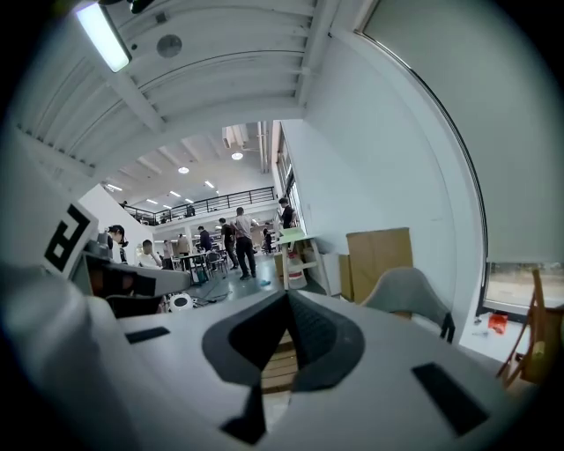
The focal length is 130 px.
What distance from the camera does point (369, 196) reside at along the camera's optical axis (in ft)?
2.826

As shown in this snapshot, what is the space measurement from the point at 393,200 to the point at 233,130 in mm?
5492

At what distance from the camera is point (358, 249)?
102.7 cm

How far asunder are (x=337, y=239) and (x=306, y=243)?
3.342 feet

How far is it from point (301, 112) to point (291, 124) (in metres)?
0.795

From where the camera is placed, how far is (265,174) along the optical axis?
6210 mm

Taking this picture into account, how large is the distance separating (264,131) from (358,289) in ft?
17.747

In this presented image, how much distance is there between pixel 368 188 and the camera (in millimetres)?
849

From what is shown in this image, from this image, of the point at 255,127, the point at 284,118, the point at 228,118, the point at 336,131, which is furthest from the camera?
the point at 255,127

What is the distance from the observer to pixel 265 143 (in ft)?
16.098

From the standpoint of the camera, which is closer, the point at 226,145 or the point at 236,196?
the point at 226,145

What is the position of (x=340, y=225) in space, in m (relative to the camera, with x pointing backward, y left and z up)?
(-1.332, -0.579, -0.004)

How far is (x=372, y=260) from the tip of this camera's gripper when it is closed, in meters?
1.036

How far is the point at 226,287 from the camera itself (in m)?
2.365

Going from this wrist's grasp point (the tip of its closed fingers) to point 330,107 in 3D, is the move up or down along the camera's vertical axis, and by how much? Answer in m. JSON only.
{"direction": "up", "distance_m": 1.154}

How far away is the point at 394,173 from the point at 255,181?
6141 mm

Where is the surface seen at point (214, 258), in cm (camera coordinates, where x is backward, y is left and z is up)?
(-347.5, 201.6, -96.9)

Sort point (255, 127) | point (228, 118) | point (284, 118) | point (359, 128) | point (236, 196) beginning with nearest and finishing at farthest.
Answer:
point (359, 128)
point (228, 118)
point (284, 118)
point (255, 127)
point (236, 196)

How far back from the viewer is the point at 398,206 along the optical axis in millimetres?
634

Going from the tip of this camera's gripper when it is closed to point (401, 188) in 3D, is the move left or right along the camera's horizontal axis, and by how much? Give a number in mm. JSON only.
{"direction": "right", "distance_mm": 653}

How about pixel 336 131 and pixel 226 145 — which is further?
pixel 226 145

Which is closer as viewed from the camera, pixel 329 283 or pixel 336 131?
pixel 336 131

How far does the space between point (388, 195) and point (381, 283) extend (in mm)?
535

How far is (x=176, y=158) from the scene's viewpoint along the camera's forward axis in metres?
4.772

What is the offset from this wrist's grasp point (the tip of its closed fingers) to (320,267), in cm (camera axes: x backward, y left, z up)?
(-130.2, -39.5, -42.0)

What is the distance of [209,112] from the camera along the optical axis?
1230 mm

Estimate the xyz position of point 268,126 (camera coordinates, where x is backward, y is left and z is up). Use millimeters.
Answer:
(-4105, 606, 3516)
